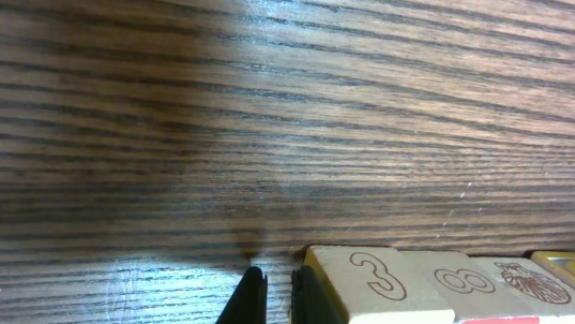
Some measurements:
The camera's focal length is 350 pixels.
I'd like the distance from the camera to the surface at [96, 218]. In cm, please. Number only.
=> 8.3
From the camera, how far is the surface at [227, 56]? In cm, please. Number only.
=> 7.9
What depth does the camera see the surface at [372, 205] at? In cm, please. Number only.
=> 10.6
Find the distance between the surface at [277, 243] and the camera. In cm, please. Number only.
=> 10.1
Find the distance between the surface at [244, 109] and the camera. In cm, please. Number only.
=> 8.4
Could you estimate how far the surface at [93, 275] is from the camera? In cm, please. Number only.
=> 8.9
